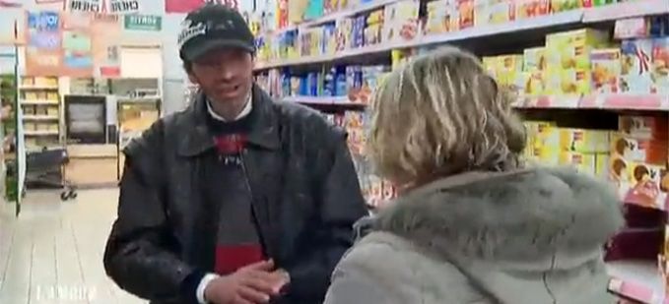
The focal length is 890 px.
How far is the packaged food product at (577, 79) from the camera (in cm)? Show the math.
Edges: (561, 81), (590, 81)
True size: about 9.3 cm
Apparent size = 590 - 561 = 29 px
Distance from the camera = focal length * true size / apparent size = 890 * 9.3 / 29 = 285.4 cm
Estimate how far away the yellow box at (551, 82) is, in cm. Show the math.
Edges: (552, 66), (552, 94)
True size: about 9.3 cm
Apparent size = 94 - 66 = 28 px
Distance from the camera = focal length * true size / apparent size = 890 * 9.3 / 28 = 295.6 cm
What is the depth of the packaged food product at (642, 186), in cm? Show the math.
Edges: (646, 165), (633, 204)
True size: about 12.0 cm
Apparent size = sqrt((646 - 633)^2 + (204 - 165)^2) = 41 px
Distance from the camera = focal length * true size / apparent size = 890 * 12.0 / 41 = 260.5 cm
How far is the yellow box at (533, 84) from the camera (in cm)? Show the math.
Edges: (534, 72), (534, 95)
True size: about 7.9 cm
Apparent size = 95 - 72 = 23 px
Distance from the camera = focal length * true size / apparent size = 890 * 7.9 / 23 = 305.7 cm
